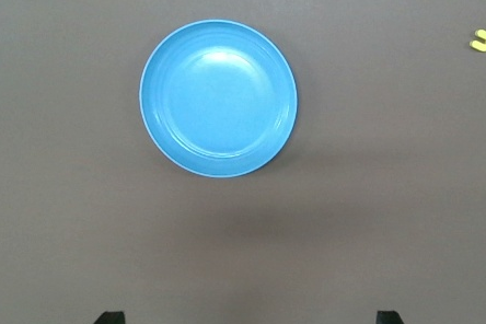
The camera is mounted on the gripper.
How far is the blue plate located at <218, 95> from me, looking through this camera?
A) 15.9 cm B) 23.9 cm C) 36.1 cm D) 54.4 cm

D) 54.4 cm

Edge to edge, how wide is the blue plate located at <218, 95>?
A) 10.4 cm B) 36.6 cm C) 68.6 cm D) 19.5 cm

D) 19.5 cm

